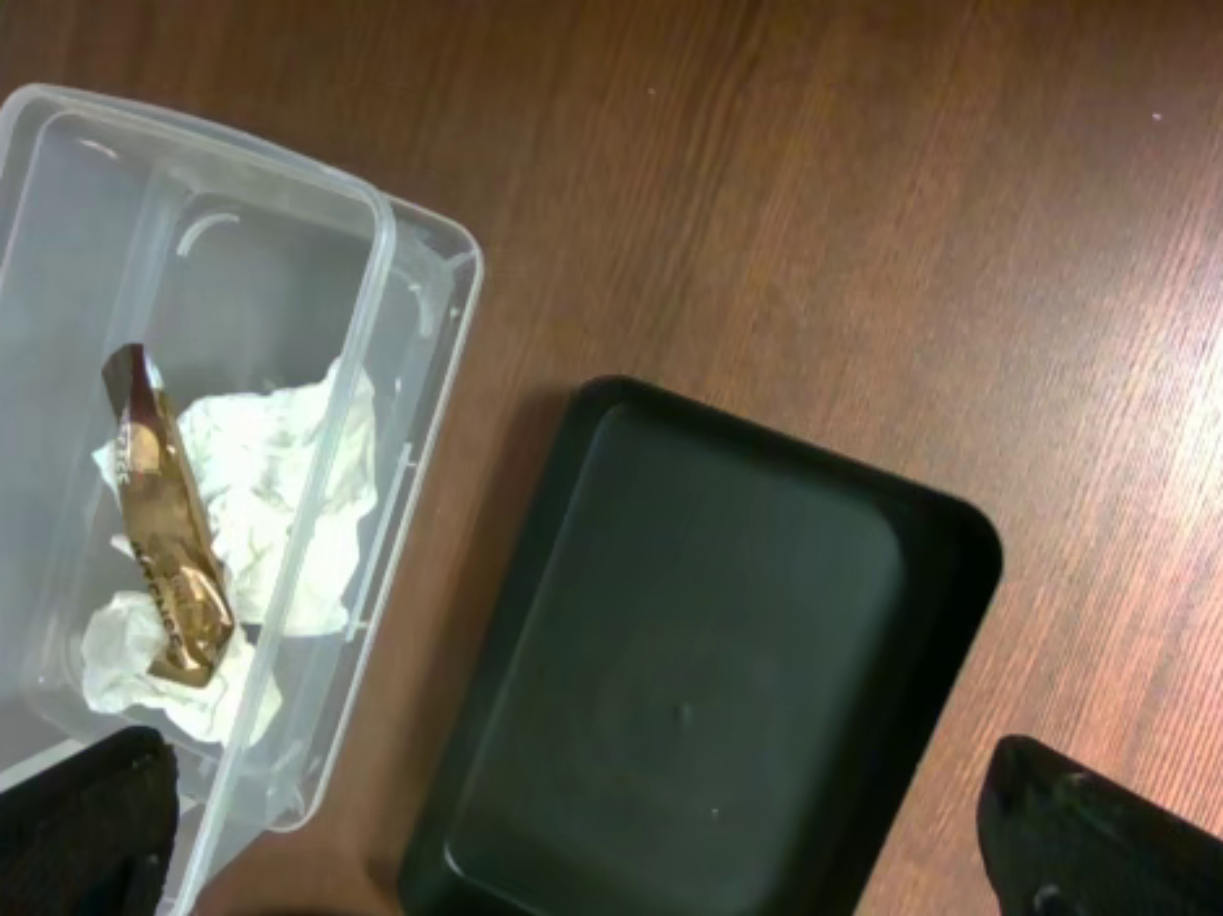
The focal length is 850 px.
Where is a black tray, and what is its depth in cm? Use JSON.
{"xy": [745, 594], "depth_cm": 38.4}
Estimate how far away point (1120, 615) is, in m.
0.354
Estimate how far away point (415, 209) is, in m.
0.408
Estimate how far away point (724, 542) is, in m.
0.385
